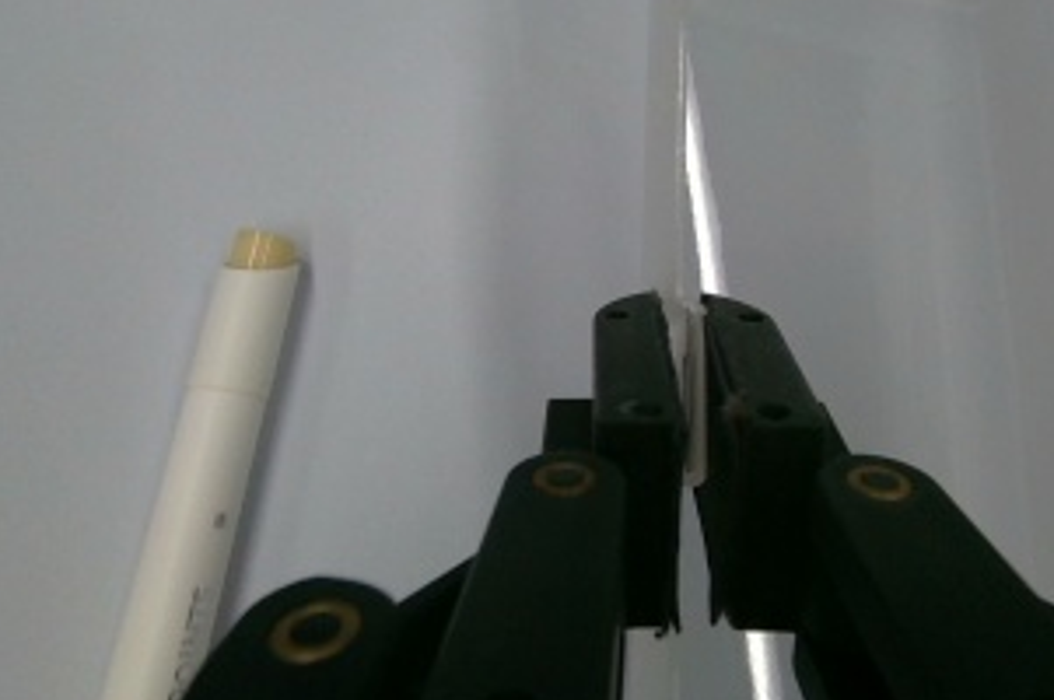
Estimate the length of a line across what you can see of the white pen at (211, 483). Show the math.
True span: about 1.2 cm
Edges: (166, 471), (244, 492)
Span in the image = sqrt((244 - 166)^2 + (492 - 471)^2) = 81 px
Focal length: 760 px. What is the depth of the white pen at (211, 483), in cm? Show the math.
Depth = focal length * true span / span in the image = 760 * 1.2 / 81 = 11.3 cm
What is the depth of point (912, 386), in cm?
10.4
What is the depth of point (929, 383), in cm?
10.5
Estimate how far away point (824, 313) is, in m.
0.104
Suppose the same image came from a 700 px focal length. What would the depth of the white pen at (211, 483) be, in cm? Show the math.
Depth = focal length * true span / span in the image = 700 * 1.2 / 81 = 10.4 cm
